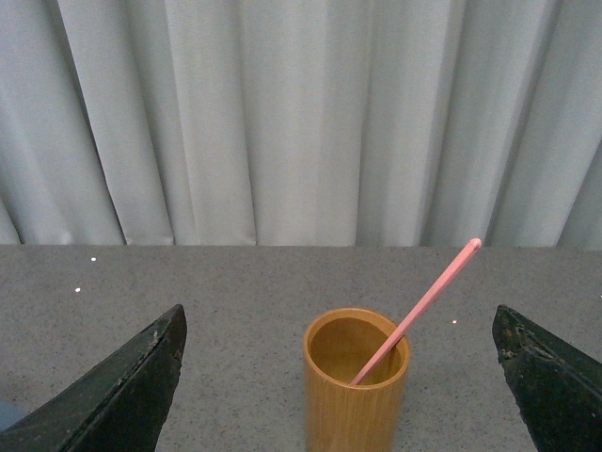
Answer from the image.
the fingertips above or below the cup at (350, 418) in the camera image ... Above.
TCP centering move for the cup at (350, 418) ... 2.7 cm to the right, 18.0 cm down.
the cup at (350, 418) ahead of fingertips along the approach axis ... 8.8 cm.
